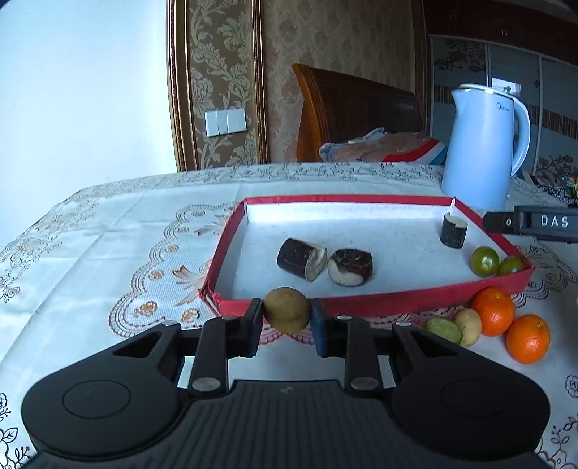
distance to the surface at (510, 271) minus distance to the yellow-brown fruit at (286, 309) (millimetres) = 68
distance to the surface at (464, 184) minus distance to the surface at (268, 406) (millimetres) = 368
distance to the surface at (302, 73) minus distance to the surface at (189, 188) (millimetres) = 596
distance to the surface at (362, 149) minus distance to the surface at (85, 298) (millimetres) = 905
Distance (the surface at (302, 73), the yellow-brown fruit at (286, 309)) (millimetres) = 1266
